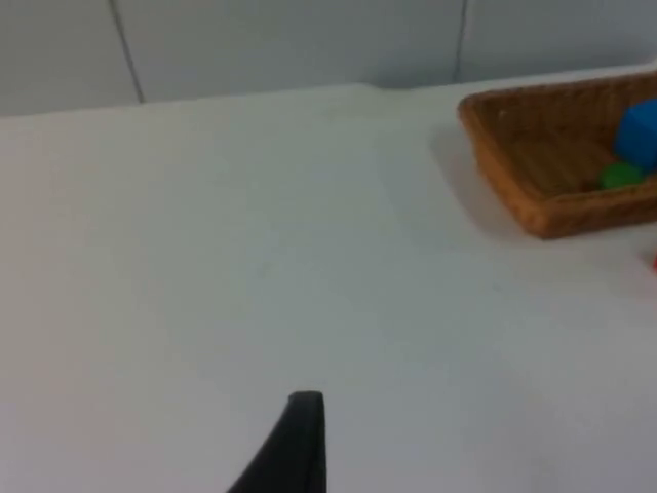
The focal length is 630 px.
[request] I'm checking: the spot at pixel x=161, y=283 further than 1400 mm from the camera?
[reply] nope
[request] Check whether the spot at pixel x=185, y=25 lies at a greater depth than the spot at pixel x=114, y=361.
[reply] yep
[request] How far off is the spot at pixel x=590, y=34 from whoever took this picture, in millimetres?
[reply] about 815 mm
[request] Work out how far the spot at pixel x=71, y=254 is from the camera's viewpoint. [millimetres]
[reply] about 587 mm
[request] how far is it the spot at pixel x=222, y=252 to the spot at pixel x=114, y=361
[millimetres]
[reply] about 141 mm
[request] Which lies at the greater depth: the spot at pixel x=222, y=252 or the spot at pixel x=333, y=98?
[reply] the spot at pixel x=333, y=98
